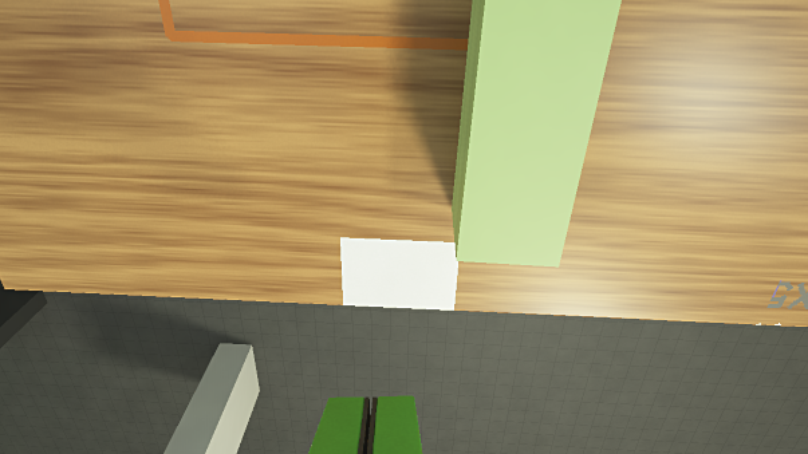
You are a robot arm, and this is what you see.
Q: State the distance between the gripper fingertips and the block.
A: approx. 0.091 m
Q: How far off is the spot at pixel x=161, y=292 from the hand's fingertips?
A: approx. 0.141 m
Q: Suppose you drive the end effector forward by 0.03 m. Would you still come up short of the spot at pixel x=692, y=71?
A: yes
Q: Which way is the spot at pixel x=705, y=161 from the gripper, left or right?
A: right
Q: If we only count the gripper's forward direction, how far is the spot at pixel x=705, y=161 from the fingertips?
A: approx. 0.069 m
